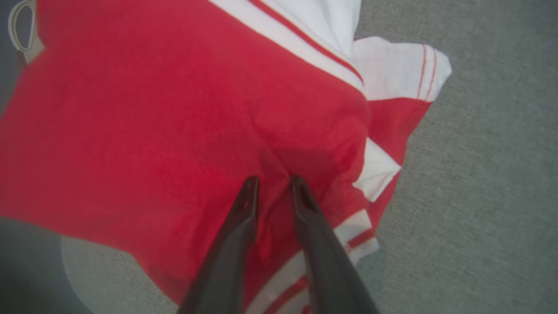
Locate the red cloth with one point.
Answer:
(153, 121)

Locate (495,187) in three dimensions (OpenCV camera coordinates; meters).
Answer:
(0.145, 0.015, 0.138)

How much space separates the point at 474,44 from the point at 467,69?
2.1cm

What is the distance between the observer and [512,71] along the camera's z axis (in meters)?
0.14

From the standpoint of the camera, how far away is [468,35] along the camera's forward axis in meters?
0.15

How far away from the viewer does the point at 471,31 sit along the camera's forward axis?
14.7cm

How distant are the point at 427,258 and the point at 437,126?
88 millimetres

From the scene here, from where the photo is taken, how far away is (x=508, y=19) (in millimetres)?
149

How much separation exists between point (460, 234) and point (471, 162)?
49mm

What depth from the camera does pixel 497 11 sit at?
0.490 feet

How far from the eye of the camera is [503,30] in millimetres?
148

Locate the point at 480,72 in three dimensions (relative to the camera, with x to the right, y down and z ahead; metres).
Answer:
(0.141, -0.065, 0.144)

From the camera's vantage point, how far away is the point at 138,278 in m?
0.14

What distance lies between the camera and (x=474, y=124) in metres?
0.14

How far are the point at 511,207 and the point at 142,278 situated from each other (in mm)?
254
